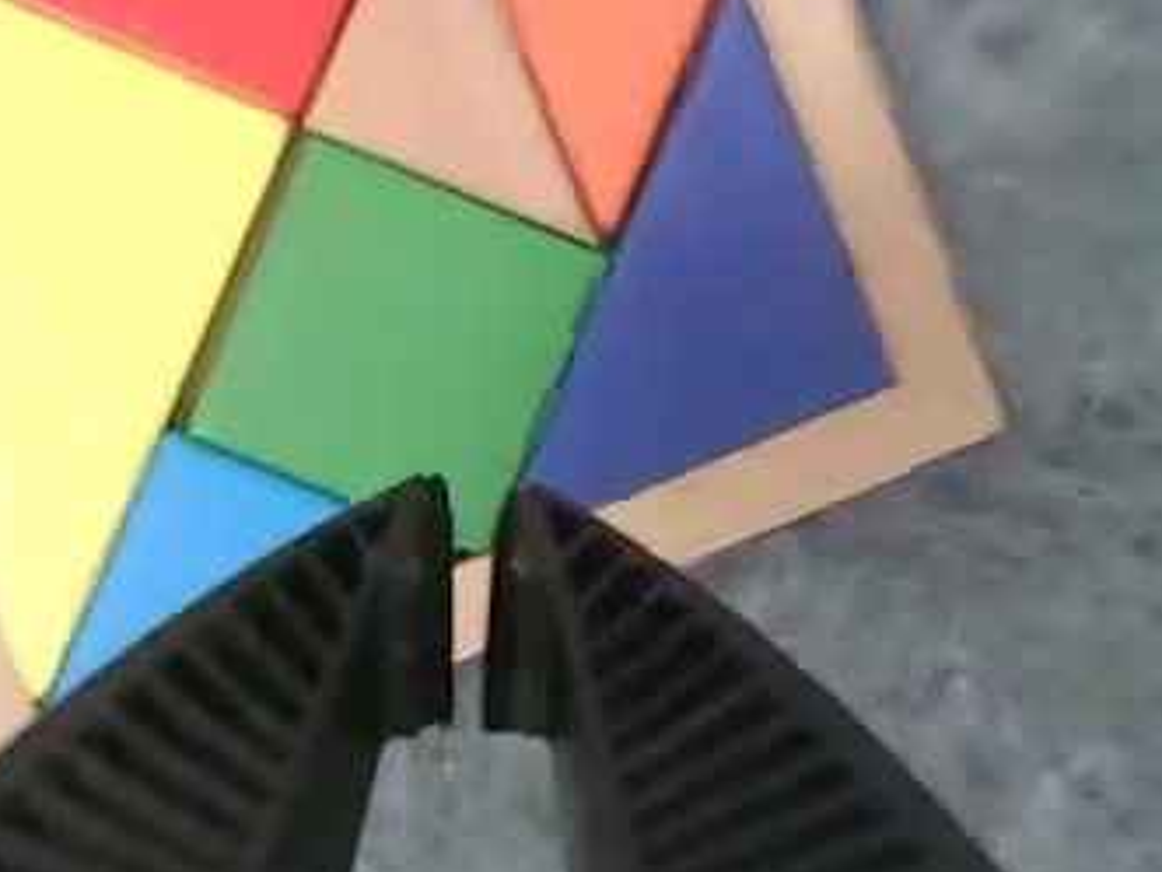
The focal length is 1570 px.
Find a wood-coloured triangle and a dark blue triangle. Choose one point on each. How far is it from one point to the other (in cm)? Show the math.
Wood-coloured triangle: pixel (439, 82), depth ~ 17.3 cm
Dark blue triangle: pixel (712, 295), depth ~ 17.9 cm
Offset across the image ~ 3.9 cm
Depth offset = 17.9 - 17.3 = 0.6 cm
Total distance = sqrt(offset across the image**2 + depth offset**2) = sqrt(3.9**2 + 0.6**2) = 3.9 cm
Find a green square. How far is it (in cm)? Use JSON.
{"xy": [397, 330], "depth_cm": 17.4}
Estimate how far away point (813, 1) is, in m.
0.177
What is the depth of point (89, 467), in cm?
17.3
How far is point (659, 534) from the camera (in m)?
0.179
